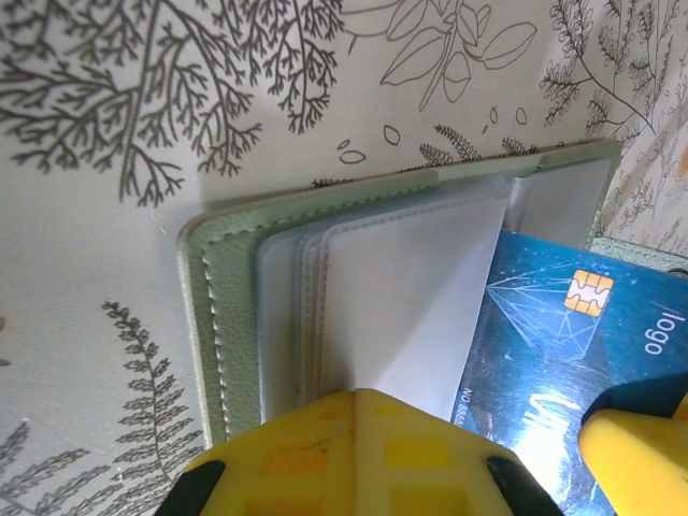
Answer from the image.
Question: What's the depth of the spot at pixel (421, 68) in this frame? I need it in centimetres. Use a full sentence.
Answer: The spot at pixel (421, 68) appears at a camera distance of 8.1 centimetres.

Question: What distance separates the spot at pixel (96, 421) from the camera? I need it in centimetres. Use a full sentence.
Answer: From where the picture was taken, the spot at pixel (96, 421) is about 6.7 centimetres away.

Question: distance camera the spot at pixel (249, 435)
I need it in centimetres. Use a full sentence.
Answer: From where the picture was taken, the spot at pixel (249, 435) is about 7.2 centimetres away.

Question: Work out how far the spot at pixel (94, 368) is from the camera's viewpoint. I need it in centimetres. Use a full sentence.
Answer: Judging by eye, the spot at pixel (94, 368) is 6.3 centimetres from the camera.

